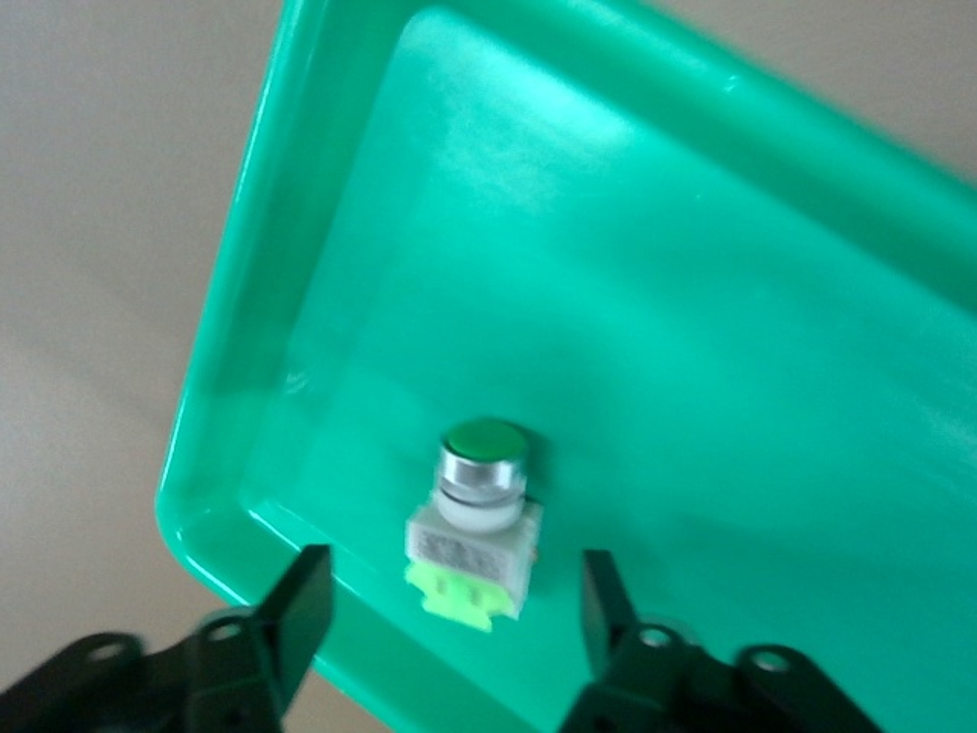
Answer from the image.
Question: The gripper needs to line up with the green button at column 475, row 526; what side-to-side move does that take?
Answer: That's 0.5 centimeters to the right.

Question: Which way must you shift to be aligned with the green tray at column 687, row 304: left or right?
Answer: Hmm, right.

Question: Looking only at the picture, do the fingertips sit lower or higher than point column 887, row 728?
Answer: In the picture, the fingertips appear higher than point column 887, row 728.

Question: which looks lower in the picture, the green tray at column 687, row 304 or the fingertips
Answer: The fingertips are lower in the picture.

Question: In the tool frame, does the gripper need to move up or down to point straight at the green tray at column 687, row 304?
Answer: Move up.

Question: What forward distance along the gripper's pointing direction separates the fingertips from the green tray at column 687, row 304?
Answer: Around 0.7 centimeters to go.

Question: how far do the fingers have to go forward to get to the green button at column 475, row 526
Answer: 2.1 centimeters more.

